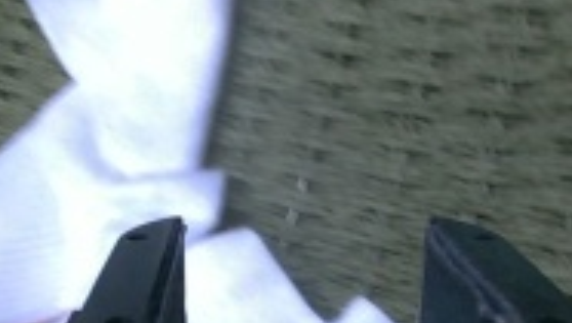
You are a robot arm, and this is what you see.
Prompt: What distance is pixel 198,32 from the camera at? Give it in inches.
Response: Roughly 9 inches from the viewpoint.

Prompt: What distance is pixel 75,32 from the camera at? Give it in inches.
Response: Roughly 9 inches from the viewpoint.

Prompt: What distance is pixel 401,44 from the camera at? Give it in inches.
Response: Roughly 8 inches from the viewpoint.

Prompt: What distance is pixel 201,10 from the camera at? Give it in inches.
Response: Roughly 9 inches from the viewpoint.

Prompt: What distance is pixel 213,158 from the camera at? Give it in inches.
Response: Roughly 9 inches from the viewpoint.

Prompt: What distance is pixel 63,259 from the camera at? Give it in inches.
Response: Roughly 8 inches from the viewpoint.

